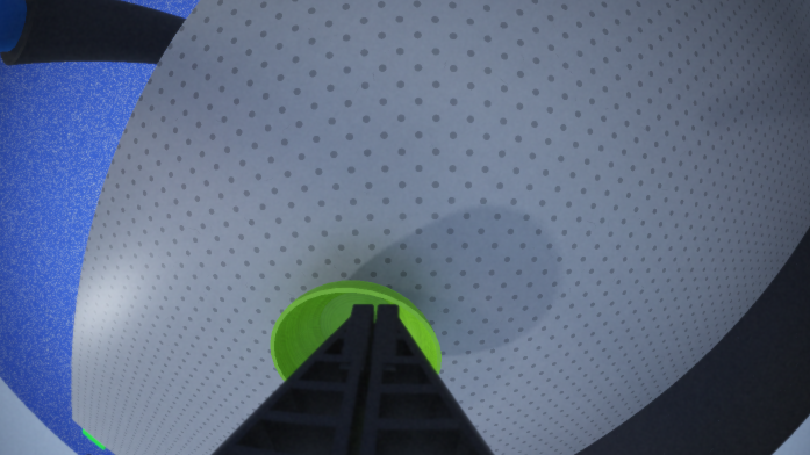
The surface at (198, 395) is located 32 cm from the end effector's fingertips.
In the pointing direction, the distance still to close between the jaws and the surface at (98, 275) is 11 cm.
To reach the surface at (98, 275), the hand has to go left.
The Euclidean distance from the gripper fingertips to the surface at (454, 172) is 13 cm.
